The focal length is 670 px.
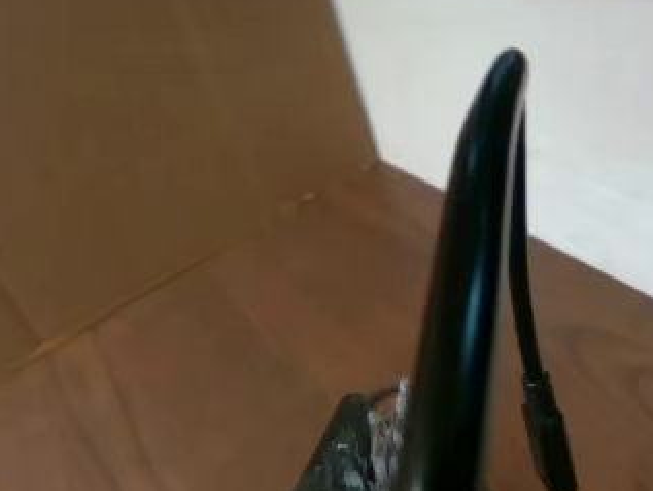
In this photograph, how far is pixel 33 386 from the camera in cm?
96.3

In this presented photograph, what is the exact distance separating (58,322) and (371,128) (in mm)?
587

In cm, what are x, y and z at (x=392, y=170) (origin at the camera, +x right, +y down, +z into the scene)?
(11.4, -12.9, 113.3)

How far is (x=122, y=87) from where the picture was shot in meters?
0.951

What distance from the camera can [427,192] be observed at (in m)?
1.041

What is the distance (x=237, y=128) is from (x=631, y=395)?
0.681 metres

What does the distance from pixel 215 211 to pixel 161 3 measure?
0.326 meters

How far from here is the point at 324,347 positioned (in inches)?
33.08

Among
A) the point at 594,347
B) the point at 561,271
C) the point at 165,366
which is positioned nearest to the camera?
the point at 594,347

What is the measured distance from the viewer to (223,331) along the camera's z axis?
36.60 inches

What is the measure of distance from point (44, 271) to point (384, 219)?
1.663 feet

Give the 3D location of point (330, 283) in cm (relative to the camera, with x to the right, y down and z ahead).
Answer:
(0.7, 5.2, 93.8)

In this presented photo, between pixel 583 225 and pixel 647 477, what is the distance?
0.300m

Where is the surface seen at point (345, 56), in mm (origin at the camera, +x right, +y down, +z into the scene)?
(32, -309, 1081)

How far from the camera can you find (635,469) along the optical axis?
586mm

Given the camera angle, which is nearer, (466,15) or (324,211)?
(466,15)

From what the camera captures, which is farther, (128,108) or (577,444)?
(128,108)

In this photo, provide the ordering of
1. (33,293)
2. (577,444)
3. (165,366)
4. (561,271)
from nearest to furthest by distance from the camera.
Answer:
1. (577,444)
2. (561,271)
3. (165,366)
4. (33,293)

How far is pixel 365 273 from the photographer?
93.1cm

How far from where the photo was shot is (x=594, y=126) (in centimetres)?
66.8

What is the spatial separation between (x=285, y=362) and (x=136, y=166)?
0.383 meters

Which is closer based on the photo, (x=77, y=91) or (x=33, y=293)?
(x=77, y=91)

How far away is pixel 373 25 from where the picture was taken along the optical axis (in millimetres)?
956
